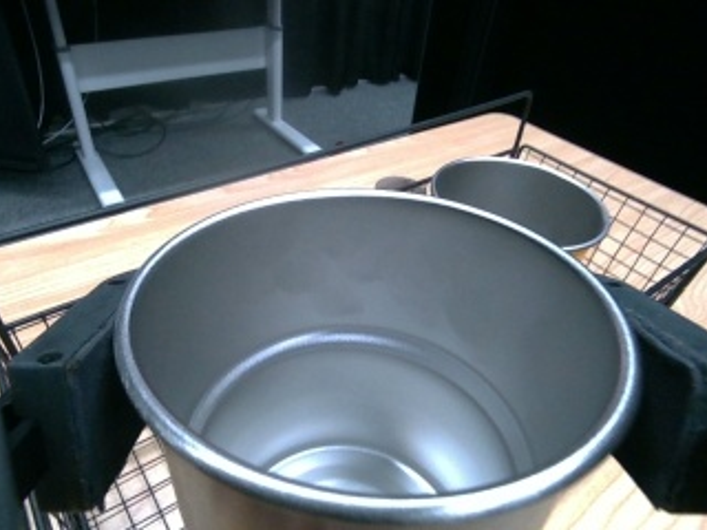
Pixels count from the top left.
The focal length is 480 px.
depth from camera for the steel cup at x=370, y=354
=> Approximately 12.6 cm.
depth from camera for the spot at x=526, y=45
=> Approximately 125.2 cm.
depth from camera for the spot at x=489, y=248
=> Approximately 9.9 cm.
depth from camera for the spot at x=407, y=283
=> Approximately 11.4 cm.
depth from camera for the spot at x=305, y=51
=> Approximately 215.8 cm.
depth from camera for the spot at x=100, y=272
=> Approximately 33.3 cm.
